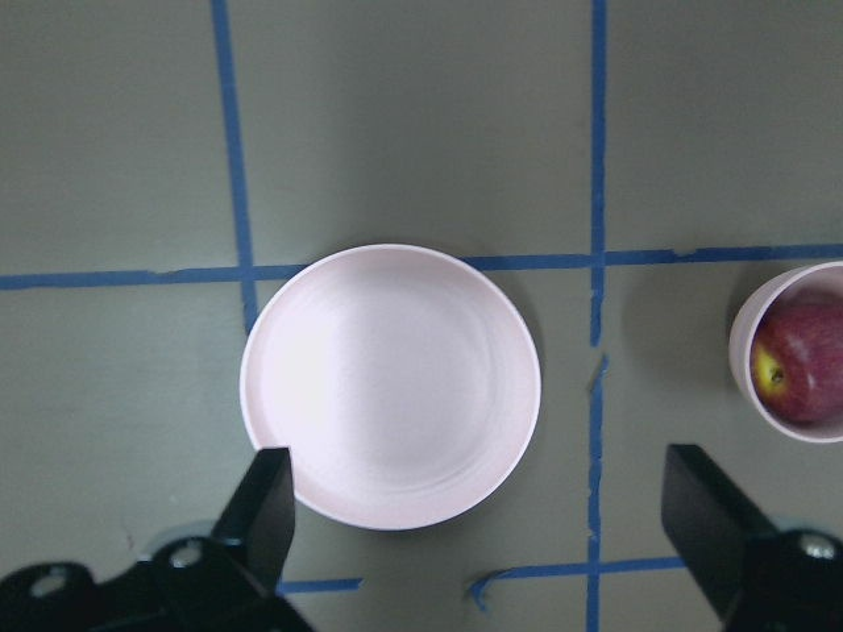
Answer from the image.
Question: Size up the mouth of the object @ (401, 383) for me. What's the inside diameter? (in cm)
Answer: about 18.8 cm

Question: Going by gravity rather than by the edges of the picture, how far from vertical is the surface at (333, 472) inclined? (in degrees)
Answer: about 59 deg

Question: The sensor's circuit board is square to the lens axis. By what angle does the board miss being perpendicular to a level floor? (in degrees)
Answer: about 79 deg

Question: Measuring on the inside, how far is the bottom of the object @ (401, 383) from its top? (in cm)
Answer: about 2.5 cm

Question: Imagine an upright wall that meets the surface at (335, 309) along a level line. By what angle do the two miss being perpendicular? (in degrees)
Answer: about 12 deg

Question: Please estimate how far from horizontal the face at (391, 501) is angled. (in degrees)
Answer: about 49 deg

